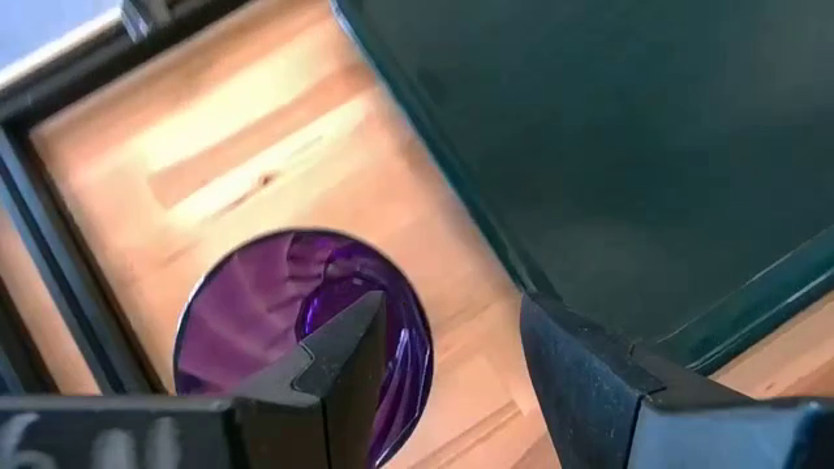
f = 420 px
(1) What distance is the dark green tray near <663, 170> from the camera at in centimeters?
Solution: 26.4
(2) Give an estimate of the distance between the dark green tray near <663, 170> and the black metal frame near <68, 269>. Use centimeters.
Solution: 36.8
